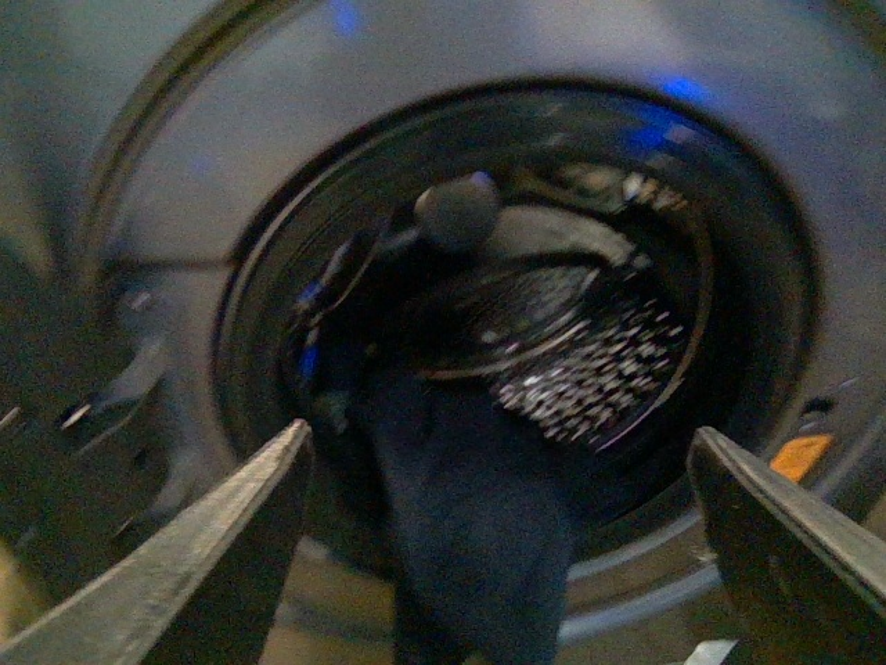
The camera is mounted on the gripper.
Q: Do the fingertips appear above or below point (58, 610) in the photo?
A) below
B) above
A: B) above
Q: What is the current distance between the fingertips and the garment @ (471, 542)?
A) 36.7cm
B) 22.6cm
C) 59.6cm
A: A) 36.7cm
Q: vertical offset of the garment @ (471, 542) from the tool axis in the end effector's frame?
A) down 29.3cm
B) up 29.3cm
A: A) down 29.3cm
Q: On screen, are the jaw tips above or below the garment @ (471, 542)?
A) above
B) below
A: A) above
